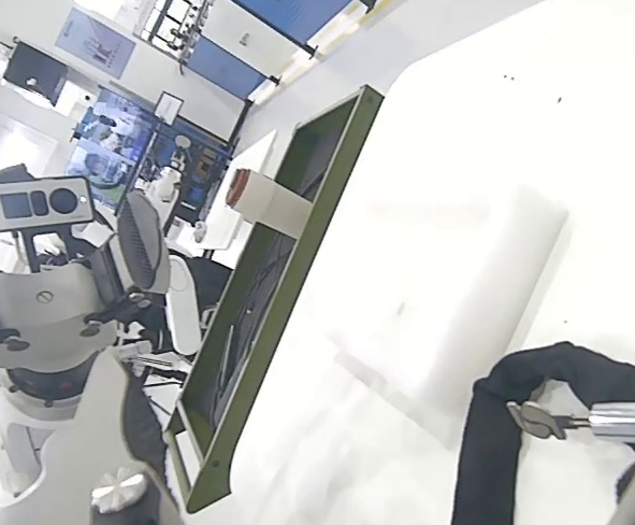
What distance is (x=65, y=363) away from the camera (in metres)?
0.349

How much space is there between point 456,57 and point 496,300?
0.364m

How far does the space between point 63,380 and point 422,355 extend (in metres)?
0.242

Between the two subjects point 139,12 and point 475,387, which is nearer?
point 475,387

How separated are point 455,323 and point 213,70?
6.465 metres

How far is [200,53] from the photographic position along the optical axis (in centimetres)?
612.8

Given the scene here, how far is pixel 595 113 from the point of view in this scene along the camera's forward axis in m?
0.346

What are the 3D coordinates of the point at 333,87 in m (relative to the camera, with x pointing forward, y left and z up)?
(4.243, -0.148, 1.352)

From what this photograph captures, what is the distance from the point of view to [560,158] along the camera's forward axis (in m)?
0.358

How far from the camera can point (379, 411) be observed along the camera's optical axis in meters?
0.429

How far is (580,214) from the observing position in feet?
1.042

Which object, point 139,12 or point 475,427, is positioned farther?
point 139,12

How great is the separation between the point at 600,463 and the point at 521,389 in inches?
2.57

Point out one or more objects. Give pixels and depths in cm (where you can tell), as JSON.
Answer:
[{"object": "green-framed cart", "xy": [272, 343]}, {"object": "chain lock", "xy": [488, 472]}, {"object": "white foam block", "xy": [516, 255], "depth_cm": 32.1}, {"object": "key", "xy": [538, 416], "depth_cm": 27.0}]

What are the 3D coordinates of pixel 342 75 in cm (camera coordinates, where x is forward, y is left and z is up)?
(416.8, -21.1, 142.0)

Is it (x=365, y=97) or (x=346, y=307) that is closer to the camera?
(x=346, y=307)

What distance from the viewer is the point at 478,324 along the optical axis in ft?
1.045

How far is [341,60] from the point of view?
14.393ft
